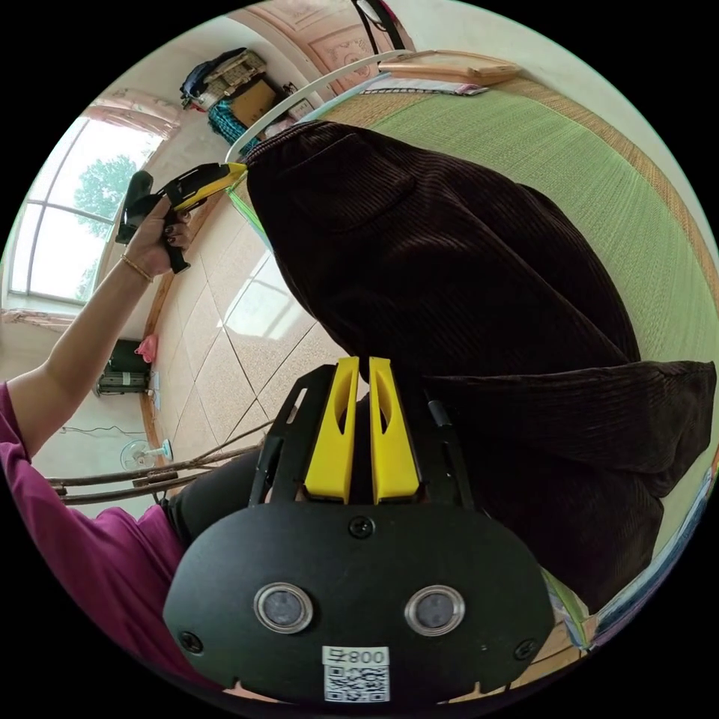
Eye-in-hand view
How far off is the spot at pixel column 235, row 230 from whoever took this picture, in feet? Answer in JSON.
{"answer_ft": 5.5}
Find the depth of the spot at pixel column 198, row 259. (in feet) Answer in JSON.
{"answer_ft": 6.6}
Please tell me the depth of the spot at pixel column 195, row 451 as seen from the camera. (in feet) Answer in JSON.
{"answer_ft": 5.6}
